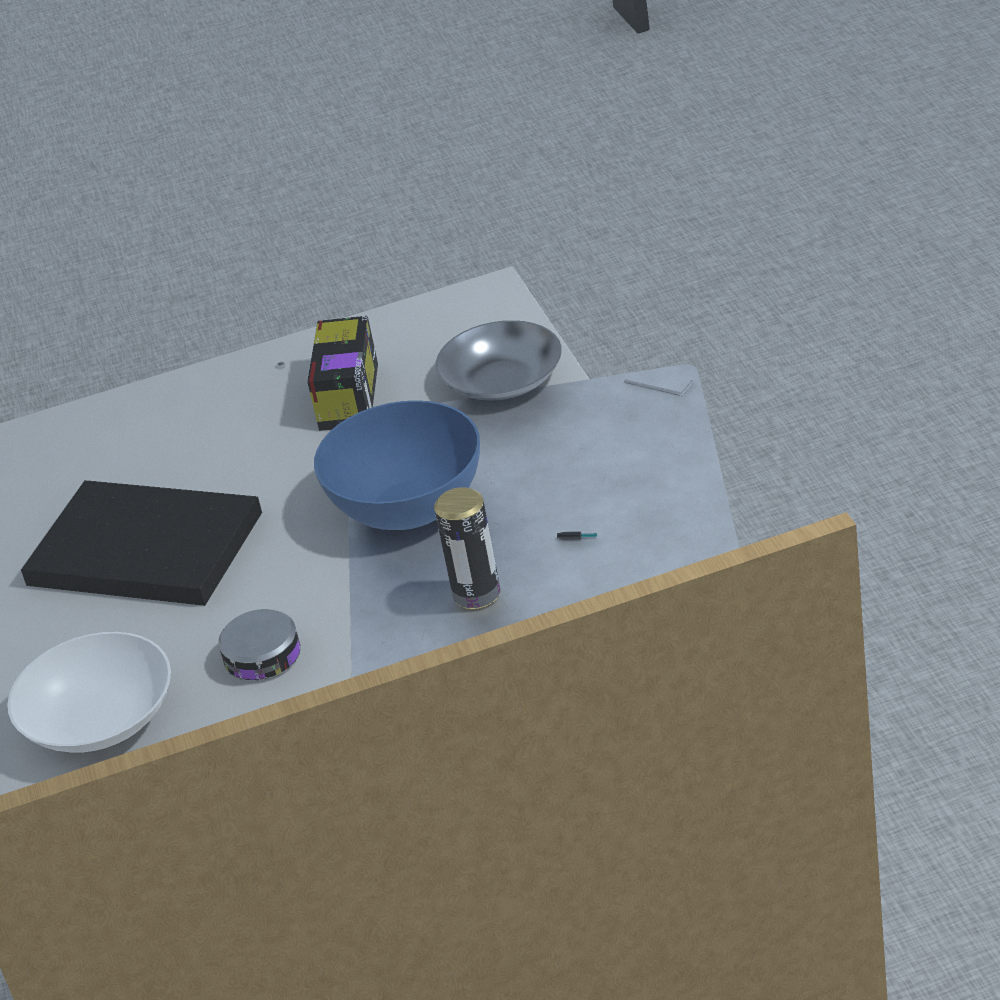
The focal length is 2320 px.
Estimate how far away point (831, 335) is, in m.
4.235
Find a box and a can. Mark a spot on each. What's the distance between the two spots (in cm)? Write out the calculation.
Box: at (143, 542), depth ~ 266.5 cm
Can: at (467, 547), depth ~ 246.8 cm
Difference in the image plane ~ 37.5 cm
Depth difference = 266.5 - 246.8 = 19.7 cm
Distance = sqrt(difference in the image plane**2 + depth difference**2) = sqrt(37.5**2 + 19.7**2) = 42.4 cm
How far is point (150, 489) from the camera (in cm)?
274.4
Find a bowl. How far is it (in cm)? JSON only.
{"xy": [397, 462], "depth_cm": 272.9}
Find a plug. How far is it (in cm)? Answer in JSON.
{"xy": [574, 535], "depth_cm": 259.0}
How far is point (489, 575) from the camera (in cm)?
250.3
